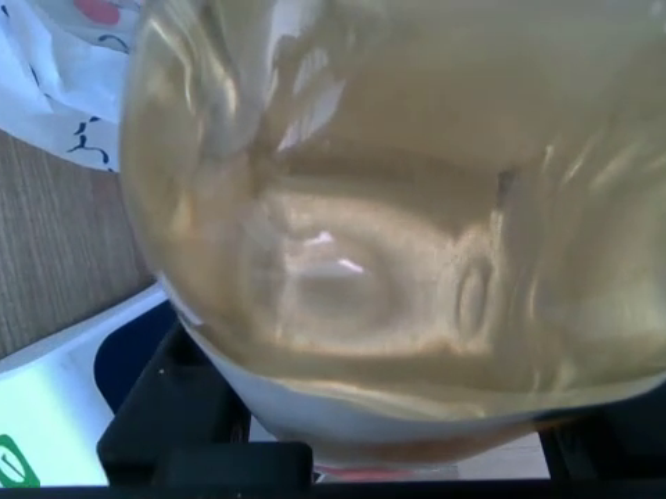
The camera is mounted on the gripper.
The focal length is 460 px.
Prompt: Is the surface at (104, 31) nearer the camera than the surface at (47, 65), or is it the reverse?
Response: The surface at (47, 65)

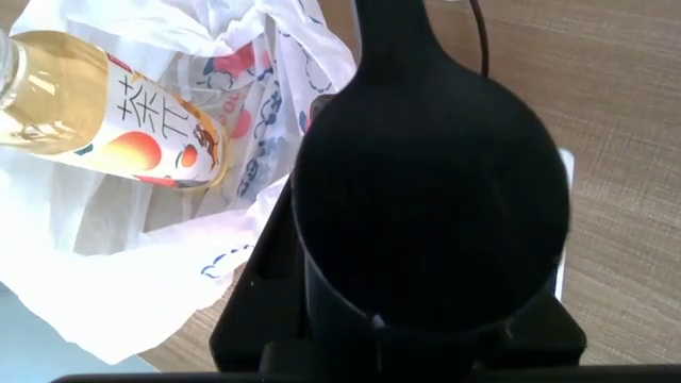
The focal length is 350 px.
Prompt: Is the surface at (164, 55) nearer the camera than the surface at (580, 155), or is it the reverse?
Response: The surface at (580, 155)

